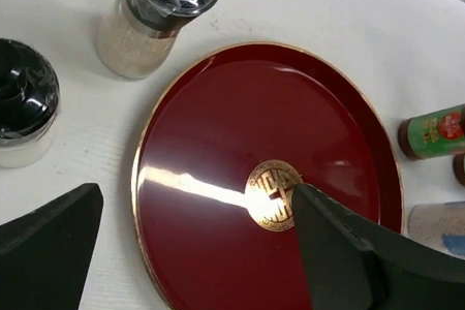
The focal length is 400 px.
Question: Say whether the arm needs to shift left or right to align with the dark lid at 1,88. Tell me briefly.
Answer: Left.

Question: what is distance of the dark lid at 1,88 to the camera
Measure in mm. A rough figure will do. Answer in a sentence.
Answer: The camera is 207 mm from the dark lid at 1,88.

